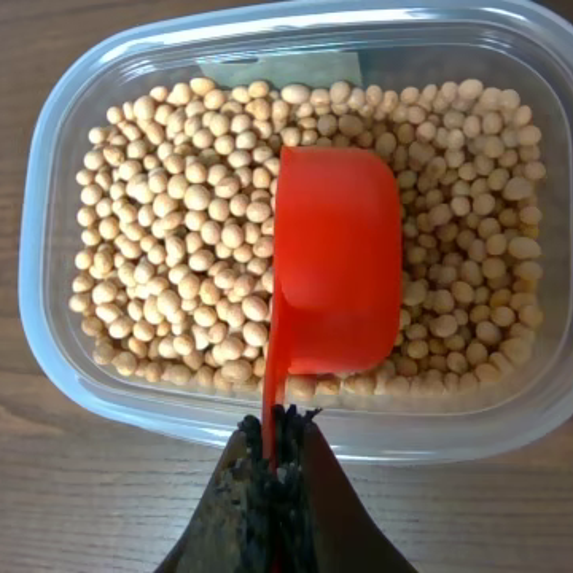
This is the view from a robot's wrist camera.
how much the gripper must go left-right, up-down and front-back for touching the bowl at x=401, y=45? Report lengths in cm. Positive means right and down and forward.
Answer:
(+3.9, -7.2, +8.7)
